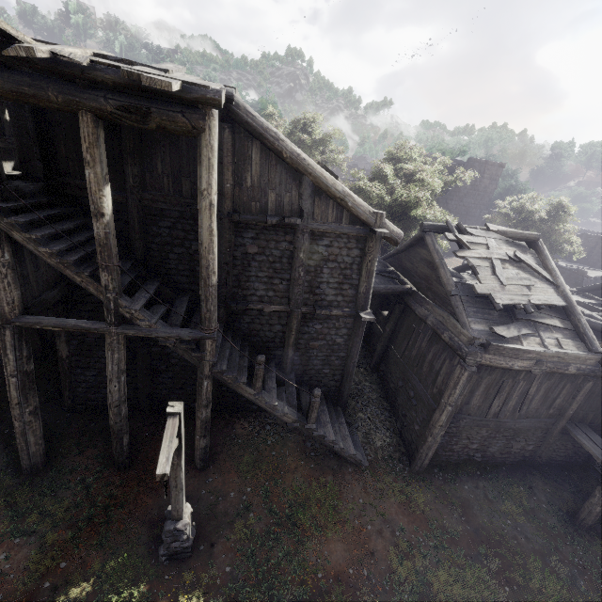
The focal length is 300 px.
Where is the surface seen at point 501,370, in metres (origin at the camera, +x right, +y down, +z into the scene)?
(6.73, 2.32, 10.09)

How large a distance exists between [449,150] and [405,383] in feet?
112

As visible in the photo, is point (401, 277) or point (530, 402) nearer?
point (530, 402)

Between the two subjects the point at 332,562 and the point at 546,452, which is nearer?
the point at 332,562

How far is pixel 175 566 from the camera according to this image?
761 centimetres

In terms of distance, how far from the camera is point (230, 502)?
9242mm

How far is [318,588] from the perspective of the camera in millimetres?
7738

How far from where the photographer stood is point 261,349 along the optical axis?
11.0 metres

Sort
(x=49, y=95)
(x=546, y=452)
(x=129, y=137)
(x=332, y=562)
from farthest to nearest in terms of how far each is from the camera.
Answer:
(x=546, y=452) > (x=332, y=562) > (x=129, y=137) > (x=49, y=95)

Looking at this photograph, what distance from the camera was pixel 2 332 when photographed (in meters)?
7.25

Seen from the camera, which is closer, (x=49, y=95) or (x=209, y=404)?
(x=49, y=95)

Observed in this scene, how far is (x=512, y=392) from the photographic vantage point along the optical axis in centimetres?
1046

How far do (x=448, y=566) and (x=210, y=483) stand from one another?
7.43 m

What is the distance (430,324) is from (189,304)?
885 centimetres

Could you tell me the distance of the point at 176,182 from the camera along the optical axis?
27.9 feet

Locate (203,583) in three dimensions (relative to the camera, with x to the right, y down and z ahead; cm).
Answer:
(-237, 687, 732)

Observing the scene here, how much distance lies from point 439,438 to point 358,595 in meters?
5.18

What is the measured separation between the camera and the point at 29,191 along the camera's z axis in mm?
7312

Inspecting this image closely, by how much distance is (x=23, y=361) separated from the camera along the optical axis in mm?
7676

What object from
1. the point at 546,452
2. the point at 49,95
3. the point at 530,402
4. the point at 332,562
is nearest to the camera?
the point at 49,95

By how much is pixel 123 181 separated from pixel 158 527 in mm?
9604

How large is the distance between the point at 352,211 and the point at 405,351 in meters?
6.92

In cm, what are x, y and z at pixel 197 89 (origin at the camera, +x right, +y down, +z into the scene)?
(-199, -404, 576)
